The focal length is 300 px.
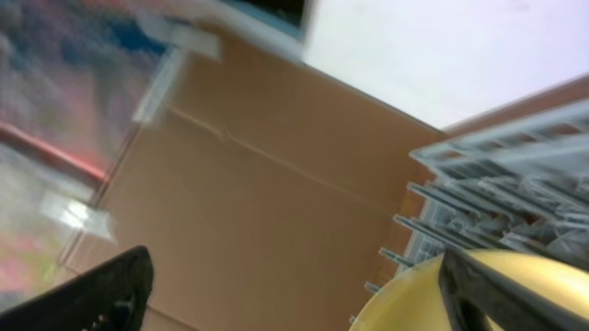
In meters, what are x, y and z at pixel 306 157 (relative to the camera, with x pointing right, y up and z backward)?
(0.031, 0.014, -0.651)

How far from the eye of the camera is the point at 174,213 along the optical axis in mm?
623

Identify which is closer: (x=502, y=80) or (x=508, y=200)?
(x=508, y=200)

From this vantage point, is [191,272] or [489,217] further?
[191,272]

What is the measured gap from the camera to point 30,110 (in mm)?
625

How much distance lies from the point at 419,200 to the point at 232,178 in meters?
0.389

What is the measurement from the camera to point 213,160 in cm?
63.8

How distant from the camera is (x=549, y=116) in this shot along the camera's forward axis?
0.797 ft

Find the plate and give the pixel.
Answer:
(414, 299)

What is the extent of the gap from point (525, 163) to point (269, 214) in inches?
17.72

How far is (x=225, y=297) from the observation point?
615 millimetres

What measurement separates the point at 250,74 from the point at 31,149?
0.485 metres

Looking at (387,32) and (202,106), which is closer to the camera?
(387,32)

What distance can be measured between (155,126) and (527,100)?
0.669 m

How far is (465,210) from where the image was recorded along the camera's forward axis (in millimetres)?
427

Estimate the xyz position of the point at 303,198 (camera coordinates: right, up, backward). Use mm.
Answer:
(25, -73, -643)

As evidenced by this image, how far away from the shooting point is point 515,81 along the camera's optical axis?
0.419m

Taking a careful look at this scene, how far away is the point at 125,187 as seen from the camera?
62.2 cm
